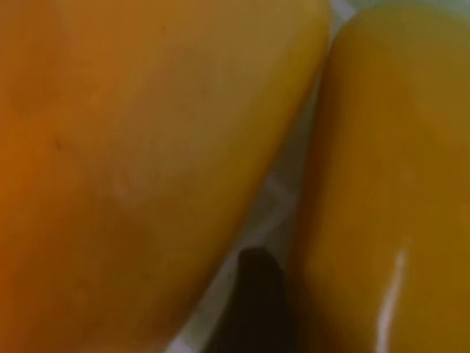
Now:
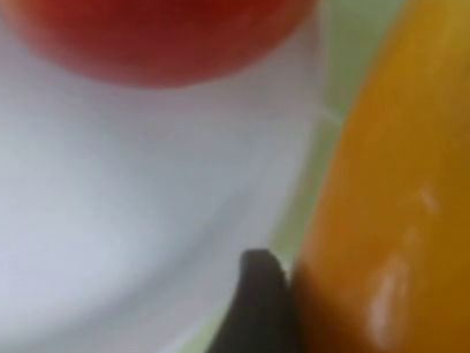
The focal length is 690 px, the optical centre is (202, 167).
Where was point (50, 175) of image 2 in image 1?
out of view
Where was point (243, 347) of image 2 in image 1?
on the gripper
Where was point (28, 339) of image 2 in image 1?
out of view
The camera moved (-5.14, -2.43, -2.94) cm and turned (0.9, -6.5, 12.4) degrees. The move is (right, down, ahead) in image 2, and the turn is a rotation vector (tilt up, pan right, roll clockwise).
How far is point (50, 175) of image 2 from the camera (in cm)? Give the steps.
Match in image 1: out of view, so can't triangulate
Estimated depth ≈ 19.4 cm
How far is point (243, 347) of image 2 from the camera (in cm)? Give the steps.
Match in image 1: it moves with the camera, so can't triangulate
Estimated depth ≈ 8.6 cm
